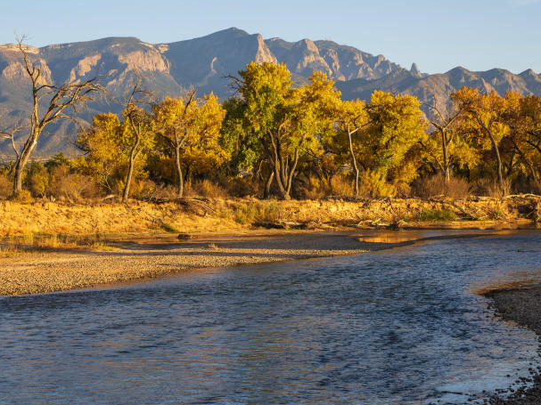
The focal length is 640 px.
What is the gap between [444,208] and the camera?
176 feet

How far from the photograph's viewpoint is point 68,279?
70.0ft

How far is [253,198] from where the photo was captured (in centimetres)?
4892

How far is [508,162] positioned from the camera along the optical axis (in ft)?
233

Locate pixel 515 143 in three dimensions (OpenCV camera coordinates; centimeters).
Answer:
(2563, -616, 6775)

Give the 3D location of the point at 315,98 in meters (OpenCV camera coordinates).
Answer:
(3.88, -8.94, 55.04)

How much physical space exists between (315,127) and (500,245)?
23.1 m

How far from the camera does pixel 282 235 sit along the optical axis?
1618 inches

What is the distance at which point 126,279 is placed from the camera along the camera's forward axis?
2222 centimetres

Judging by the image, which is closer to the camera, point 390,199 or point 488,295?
point 488,295

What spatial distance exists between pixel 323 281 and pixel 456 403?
1296 cm

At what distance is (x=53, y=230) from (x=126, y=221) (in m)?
4.85

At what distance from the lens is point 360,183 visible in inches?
2397

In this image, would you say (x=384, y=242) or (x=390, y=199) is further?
(x=390, y=199)

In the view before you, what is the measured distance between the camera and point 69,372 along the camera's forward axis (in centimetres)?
1078

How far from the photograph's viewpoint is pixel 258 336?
44.7 ft

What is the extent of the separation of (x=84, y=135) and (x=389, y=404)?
5032 cm

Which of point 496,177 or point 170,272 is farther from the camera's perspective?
point 496,177

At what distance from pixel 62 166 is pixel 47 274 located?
41.0 metres

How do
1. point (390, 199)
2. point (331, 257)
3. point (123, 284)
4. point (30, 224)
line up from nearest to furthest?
point (123, 284), point (331, 257), point (30, 224), point (390, 199)

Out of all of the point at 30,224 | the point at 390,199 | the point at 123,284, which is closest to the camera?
the point at 123,284

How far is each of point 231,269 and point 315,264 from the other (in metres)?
3.78

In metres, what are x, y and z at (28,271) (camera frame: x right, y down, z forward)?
(-8.67, 2.45, 22.78)
